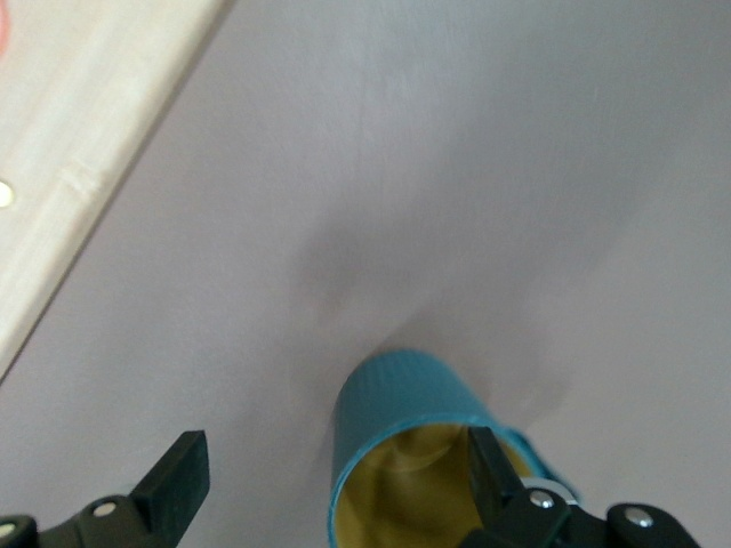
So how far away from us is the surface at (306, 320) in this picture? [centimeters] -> 23.8
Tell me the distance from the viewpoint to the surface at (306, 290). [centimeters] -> 23.7
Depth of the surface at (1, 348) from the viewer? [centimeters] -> 22.6
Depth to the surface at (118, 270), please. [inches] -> 9.0
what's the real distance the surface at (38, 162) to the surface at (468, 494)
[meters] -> 0.263
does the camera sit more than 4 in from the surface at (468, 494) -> Yes
